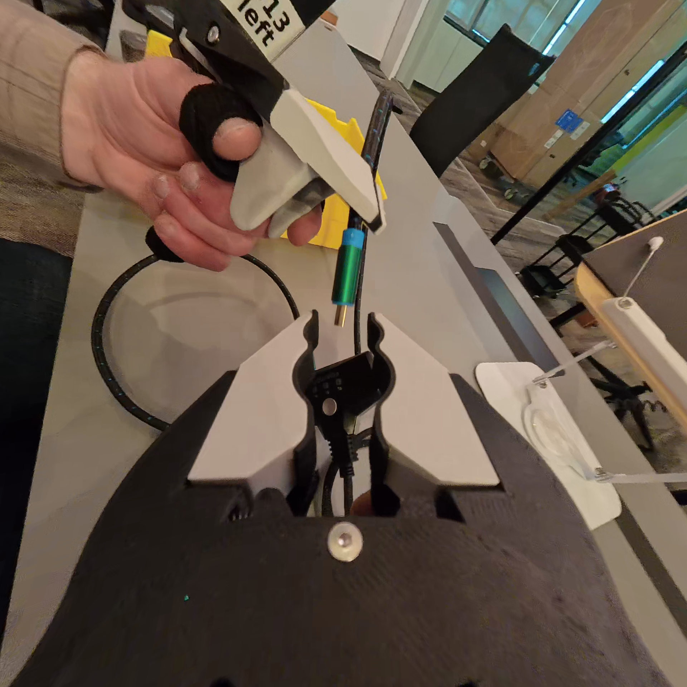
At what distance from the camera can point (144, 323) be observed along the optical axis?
0.865ft

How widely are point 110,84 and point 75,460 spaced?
0.228m

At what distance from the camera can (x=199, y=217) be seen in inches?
6.68

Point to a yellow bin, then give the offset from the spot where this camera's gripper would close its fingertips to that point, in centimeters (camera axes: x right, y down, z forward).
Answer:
(335,208), offset (-1.1, -15.5, 20.9)

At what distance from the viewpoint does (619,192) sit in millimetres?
3917

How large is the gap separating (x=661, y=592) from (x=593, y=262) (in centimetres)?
40.3

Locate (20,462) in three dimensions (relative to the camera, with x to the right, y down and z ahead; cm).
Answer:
(-25.2, 9.3, 22.6)

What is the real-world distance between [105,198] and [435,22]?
17.920 ft

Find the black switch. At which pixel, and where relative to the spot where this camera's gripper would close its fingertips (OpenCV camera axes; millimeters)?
(345,386), offset (2, 50, 84)

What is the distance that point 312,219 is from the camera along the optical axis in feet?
0.536

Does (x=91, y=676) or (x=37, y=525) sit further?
(x=37, y=525)

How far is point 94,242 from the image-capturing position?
0.939 feet

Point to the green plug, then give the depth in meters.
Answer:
(347, 271), 0.122 meters

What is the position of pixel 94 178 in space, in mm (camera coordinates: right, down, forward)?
(-161, -107, 186)

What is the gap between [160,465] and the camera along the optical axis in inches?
2.58

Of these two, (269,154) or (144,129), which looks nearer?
(269,154)

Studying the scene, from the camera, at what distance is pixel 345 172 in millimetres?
112

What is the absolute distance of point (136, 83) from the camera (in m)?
0.147

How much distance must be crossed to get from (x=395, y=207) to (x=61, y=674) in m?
0.662

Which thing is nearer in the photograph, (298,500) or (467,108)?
(298,500)
